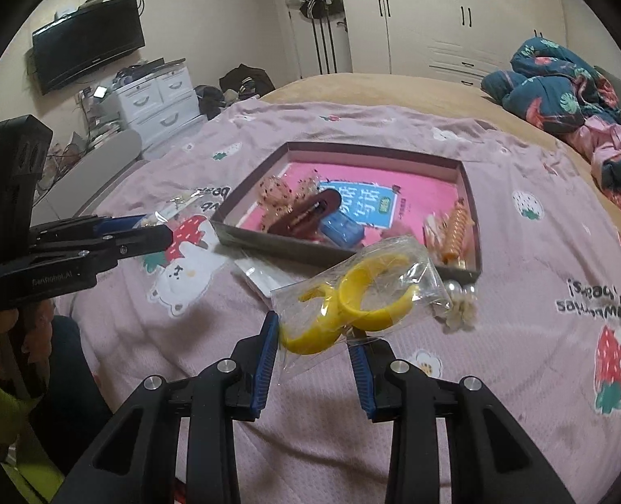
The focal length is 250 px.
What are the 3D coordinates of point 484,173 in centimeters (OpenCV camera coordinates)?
(29.2, -13.3, 32.9)

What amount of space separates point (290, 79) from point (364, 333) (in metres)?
3.65

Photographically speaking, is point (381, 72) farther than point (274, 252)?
Yes

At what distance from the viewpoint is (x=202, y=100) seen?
138.2 centimetres

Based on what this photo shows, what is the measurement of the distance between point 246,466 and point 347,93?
1.08 meters

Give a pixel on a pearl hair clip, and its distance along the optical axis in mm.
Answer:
(461, 303), 186 mm

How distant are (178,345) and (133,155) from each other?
126.6cm

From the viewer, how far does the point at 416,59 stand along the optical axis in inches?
67.80

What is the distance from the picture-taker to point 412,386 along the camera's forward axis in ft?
0.21

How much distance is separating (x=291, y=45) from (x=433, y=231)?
11.482 ft

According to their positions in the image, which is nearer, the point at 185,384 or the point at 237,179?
the point at 185,384

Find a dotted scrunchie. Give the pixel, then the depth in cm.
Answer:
[278, 194], 30.3 cm

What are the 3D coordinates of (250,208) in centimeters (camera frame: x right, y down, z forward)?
(-8.7, -6.3, 35.3)

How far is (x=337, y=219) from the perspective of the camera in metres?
0.27

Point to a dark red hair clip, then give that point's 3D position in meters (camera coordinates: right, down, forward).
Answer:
(311, 210), at (0.001, -0.049, 0.290)

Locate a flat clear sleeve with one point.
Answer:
[262, 275]

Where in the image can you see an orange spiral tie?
[457,230]

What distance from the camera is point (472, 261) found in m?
0.21

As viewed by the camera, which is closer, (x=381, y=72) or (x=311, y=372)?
(x=311, y=372)

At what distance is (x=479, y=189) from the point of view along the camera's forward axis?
304 millimetres

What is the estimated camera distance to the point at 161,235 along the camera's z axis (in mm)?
148

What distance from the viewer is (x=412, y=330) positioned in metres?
0.20
